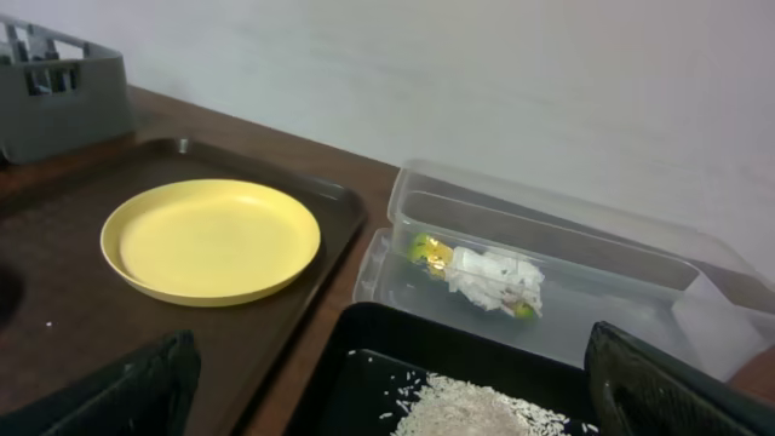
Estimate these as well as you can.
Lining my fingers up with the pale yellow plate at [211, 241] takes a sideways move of 17 centimeters to the left.
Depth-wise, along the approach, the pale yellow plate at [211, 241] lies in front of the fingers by 26 centimeters.
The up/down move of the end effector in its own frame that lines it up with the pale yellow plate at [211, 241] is 11 centimeters down.
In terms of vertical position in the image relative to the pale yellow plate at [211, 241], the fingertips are further down.
